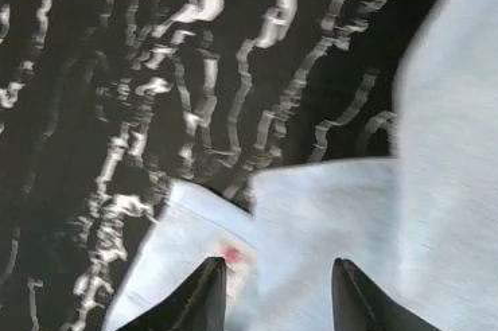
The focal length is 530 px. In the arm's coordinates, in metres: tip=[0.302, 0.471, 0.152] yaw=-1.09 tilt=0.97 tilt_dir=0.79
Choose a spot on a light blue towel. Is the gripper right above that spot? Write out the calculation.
Light blue towel: at (477, 225)
Spot straight below the gripper: (386, 249)
Gap right in the image ≈ 0.046 m
Gap up in the image ≈ 0.012 m
Image right, in the arm's axes = (cos(yaw), sin(yaw)) = (cos(-1.09), sin(-1.09)) = (0.462, -0.887)
Image up, in the arm's axes = (-sin(yaw), cos(yaw)) = (0.887, 0.462)
Move = gap right · image right + gap up · image up = 0.046 · (0.462, -0.887) + 0.012 · (0.887, 0.462) = (0.032, -0.035) m
Goal = tip + move = (0.302, 0.471) + (0.032, -0.035) = (0.334, 0.436) m
Distance to move = √(0.032² + (-0.035)²) = 0.047 m
Lined up (within 0.02 m)? 0.047 ≥ 0.02, so no
